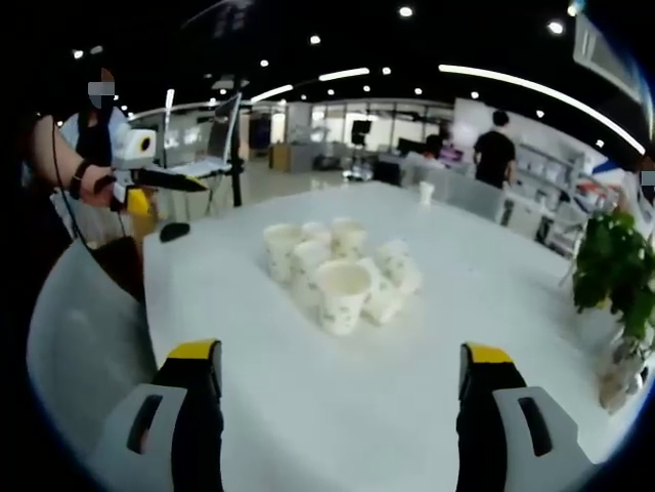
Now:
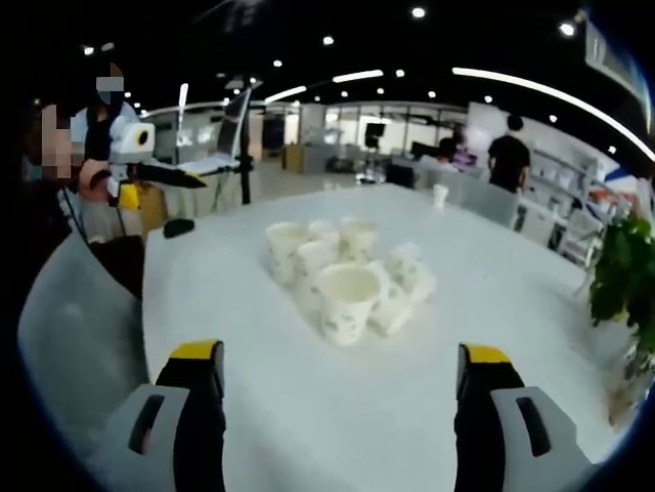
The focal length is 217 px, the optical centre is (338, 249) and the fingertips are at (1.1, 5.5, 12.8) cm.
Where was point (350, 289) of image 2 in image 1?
[345, 283]
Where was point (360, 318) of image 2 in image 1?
[354, 309]
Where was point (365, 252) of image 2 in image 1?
[356, 250]
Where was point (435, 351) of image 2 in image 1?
[425, 339]
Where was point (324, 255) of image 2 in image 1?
[319, 254]
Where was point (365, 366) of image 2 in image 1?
[361, 353]
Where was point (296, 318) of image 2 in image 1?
[294, 313]
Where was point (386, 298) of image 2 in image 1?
[377, 291]
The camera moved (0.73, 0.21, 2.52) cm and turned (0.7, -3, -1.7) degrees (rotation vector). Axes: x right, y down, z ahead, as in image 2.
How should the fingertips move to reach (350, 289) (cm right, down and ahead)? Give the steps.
Same point in image 1: (345, 283)
Lens distortion: small
With the camera's turn undone = (345, 283) rotated by (-0.7, 3, 1.7) degrees = (355, 286)
Shift in x = 355 - 350 = 5 px, too small to triangulate
Depth: about 27.5 cm
Right of the camera = (x - centre x) * depth / focal length = (350 - 338) * 27.5 / 217 = 1.5 cm
Down from the camera = (y - centre y) * depth / focal length = (289 - 249) * 27.5 / 217 = 5.1 cm
From the fingertips = (right, down, depth) - fingertips = (1.5, 5.1, 27.5) - (1.1, 5.5, 12.8) = (0.4, -0.4, 14.7) cm
Between the fingers? no
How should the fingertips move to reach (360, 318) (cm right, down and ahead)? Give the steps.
Same point in image 1: (354, 309)
Lens distortion: small
With the camera's turn undone = (354, 309) rotated by (-0.7, 3, 1.7) degrees = (364, 313)
Shift in y = 313 - 318 = -5 px, too small to triangulate
Depth: about 22.9 cm
Right of the camera: about 2.4 cm
Down from the camera: about 7.5 cm
From the fingertips = (right, down, depth) - fingertips = (2.4, 7.5, 22.9) - (1.1, 5.5, 12.8) = (1.3, 2.0, 10.1) cm
Between the fingers? no
